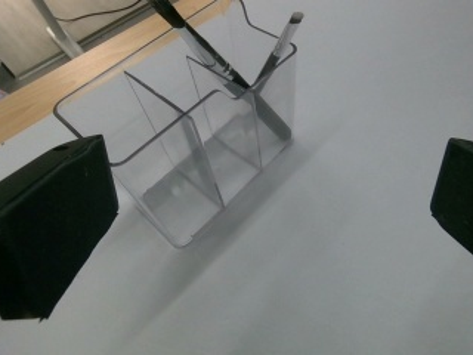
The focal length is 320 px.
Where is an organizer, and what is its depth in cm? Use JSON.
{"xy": [194, 139], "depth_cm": 16.3}
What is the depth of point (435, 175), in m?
0.233
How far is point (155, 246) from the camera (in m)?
0.224
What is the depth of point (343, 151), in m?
0.253
